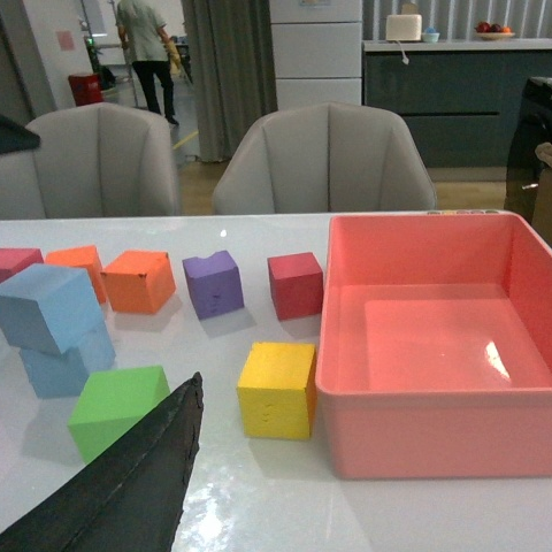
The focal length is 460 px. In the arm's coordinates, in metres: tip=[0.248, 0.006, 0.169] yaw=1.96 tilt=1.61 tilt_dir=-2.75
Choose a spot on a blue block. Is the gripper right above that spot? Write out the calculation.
Blue block: pixel (45, 307)
Spot straight below the gripper: below the picture
Gap right in the picture ≈ -0.267 m
Gap up in the picture ≈ 0.259 m
Picture right, in the arm's axes = (cos(yaw), sin(yaw)) = (cos(1.96), sin(1.96)) = (-0.379, 0.925)
Picture up, in the arm's axes = (-sin(yaw), cos(yaw)) = (-0.925, -0.379)
Move = gap right × picture right + gap up × picture up = -0.267 × (-0.379, 0.925) + 0.259 × (-0.925, -0.379) = (-0.138, -0.345) m
Target = tip + move = (0.248, 0.006) + (-0.138, -0.345) = (0.110, -0.339) m
Distance to move = √((-0.138)² + (-0.345)²) = 0.372 m
Lined up (within 0.02 m)? 0.372 ≥ 0.02, so no
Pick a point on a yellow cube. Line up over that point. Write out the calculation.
Yellow cube: pixel (275, 388)
Spot straight below the gripper: below the picture
Gap right in the picture ≈ -0.066 m
Gap up in the picture ≈ 0.217 m
Picture right, in the arm's axes = (cos(yaw), sin(yaw)) = (cos(1.96), sin(1.96)) = (-0.379, 0.925)
Picture up, in the arm's axes = (-sin(yaw), cos(yaw)) = (-0.925, -0.379)
Move = gap right × picture right + gap up × picture up = -0.066 × (-0.379, 0.925) + 0.217 × (-0.925, -0.379) = (-0.176, -0.143) m
Target = tip + move = (0.248, 0.006) + (-0.176, -0.143) = (0.072, -0.137) m
Distance to move = √((-0.176)² + (-0.143)²) = 0.227 m
Lined up before moving (within 0.02 m)? 0.227 ≥ 0.02, so no
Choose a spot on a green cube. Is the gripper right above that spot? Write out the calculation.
Green cube: pixel (117, 397)
Spot straight below the gripper: below the picture
Gap right in the picture ≈ -0.196 m
Gap up in the picture ≈ 0.209 m
Picture right, in the arm's axes = (cos(yaw), sin(yaw)) = (cos(1.96), sin(1.96)) = (-0.379, 0.925)
Picture up, in the arm's axes = (-sin(yaw), cos(yaw)) = (-0.925, -0.379)
Move = gap right × picture right + gap up × picture up = -0.196 × (-0.379, 0.925) + 0.209 × (-0.925, -0.379) = (-0.119, -0.261) m
Target = tip + move = (0.248, 0.006) + (-0.119, -0.261) = (0.129, -0.255) m
Distance to move = √((-0.119)² + (-0.261)²) = 0.287 m
Lined up (within 0.02 m)? 0.287 ≥ 0.02, so no
